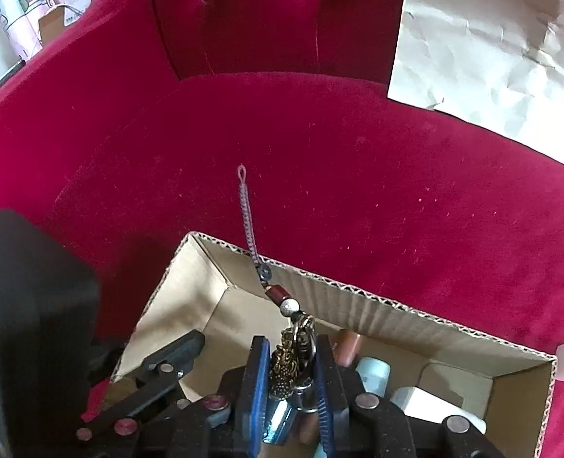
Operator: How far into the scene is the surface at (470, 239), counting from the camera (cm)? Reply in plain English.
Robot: Measured from the camera, the surface at (470, 239) is 19.6 centimeters away.
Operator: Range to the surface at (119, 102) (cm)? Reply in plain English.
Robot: Along the camera's viewing axis, the surface at (119, 102) is 39.2 centimeters out.
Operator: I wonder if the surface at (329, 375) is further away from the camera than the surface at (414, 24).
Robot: Nope
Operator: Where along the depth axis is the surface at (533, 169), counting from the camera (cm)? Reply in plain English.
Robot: The surface at (533, 169) appears at a camera distance of 21.9 centimeters.
